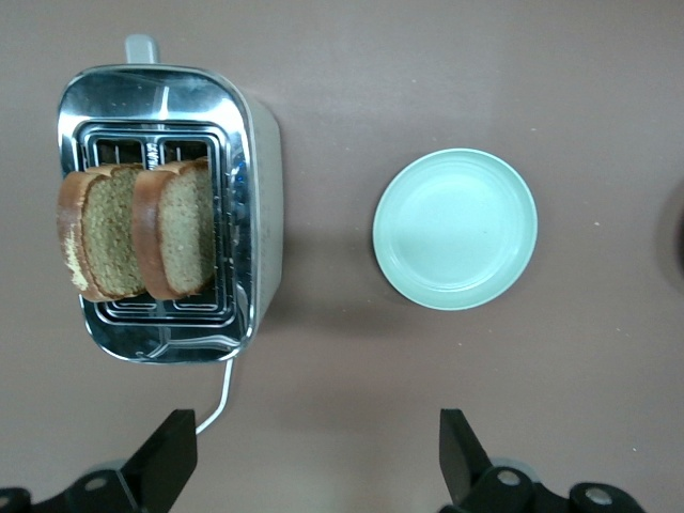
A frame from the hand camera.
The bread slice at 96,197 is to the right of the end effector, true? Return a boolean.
false
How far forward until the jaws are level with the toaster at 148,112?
16.2 centimeters
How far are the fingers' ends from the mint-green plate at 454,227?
39.7 centimeters
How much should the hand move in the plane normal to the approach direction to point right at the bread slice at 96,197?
17.0 centimeters to the left / 9.6 centimeters up
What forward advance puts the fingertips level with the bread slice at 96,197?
14.3 centimeters
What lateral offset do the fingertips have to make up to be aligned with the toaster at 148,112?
13.9 centimeters to the left
